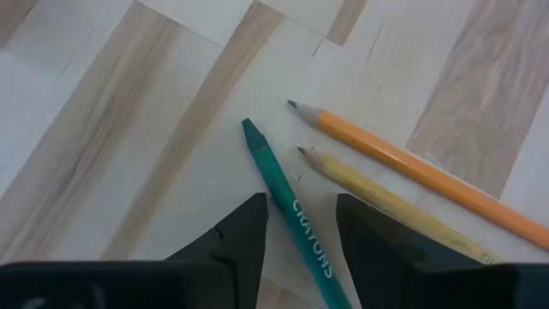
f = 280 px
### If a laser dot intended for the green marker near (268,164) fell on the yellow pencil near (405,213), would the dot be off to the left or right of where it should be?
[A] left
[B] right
B

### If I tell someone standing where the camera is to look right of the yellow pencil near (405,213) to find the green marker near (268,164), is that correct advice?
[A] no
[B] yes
A

